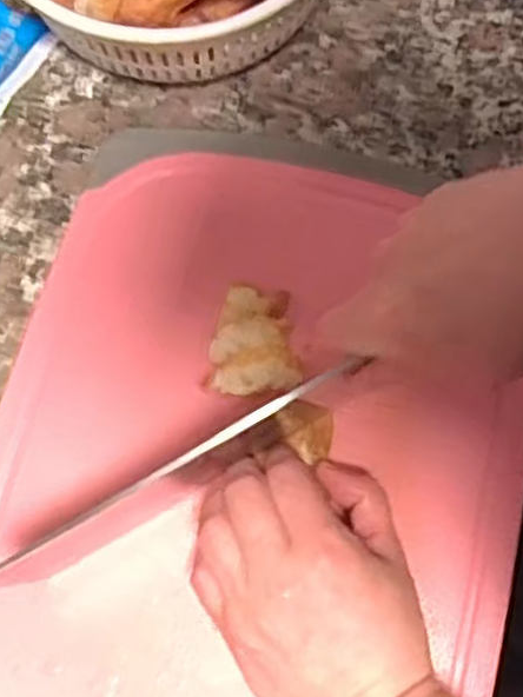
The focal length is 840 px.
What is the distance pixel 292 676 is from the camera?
35.3 centimetres

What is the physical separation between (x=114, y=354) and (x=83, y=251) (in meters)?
0.064

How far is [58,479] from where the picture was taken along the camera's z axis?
43.4cm

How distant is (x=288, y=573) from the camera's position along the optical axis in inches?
13.67

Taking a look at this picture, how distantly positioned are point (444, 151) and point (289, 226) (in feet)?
0.344

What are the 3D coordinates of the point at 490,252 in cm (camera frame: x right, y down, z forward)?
(8.0, -3.4, 29.0)

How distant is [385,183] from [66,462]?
0.234m

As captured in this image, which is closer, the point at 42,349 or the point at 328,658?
the point at 328,658

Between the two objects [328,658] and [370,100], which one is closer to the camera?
[328,658]

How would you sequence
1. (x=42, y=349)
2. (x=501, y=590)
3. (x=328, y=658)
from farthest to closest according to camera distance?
(x=42, y=349) > (x=501, y=590) > (x=328, y=658)

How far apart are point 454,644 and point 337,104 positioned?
0.307 m

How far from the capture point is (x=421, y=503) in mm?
429

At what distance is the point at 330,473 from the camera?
1.291 feet

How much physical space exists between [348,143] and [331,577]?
0.260 meters

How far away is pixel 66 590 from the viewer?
422 millimetres

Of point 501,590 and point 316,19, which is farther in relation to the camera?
point 316,19

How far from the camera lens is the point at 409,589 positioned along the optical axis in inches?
14.35

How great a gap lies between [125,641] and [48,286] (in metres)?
0.193

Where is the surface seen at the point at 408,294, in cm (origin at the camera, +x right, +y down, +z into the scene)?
(5.4, -2.0, 30.7)

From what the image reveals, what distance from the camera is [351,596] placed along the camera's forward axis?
346 mm

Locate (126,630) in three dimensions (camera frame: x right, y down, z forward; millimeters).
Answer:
(-66, 138, 418)

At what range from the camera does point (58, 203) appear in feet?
1.599

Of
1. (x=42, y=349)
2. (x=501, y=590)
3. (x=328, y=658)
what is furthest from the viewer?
(x=42, y=349)
